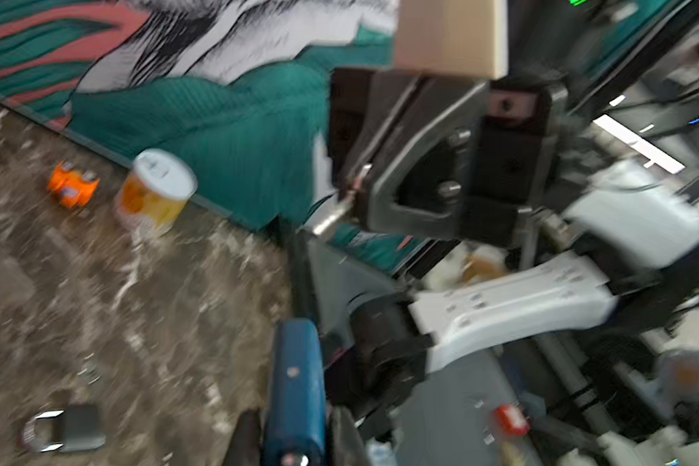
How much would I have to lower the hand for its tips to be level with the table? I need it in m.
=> about 0.260 meters
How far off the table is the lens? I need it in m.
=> about 0.335 meters
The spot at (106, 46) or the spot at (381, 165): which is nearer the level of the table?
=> the spot at (106, 46)
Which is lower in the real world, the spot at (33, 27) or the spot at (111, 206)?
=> the spot at (111, 206)
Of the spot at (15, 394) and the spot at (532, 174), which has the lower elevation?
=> the spot at (15, 394)
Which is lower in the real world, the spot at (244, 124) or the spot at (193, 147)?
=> the spot at (193, 147)
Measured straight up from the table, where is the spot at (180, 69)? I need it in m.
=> about 0.107 meters
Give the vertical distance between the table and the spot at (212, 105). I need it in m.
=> about 0.088 meters
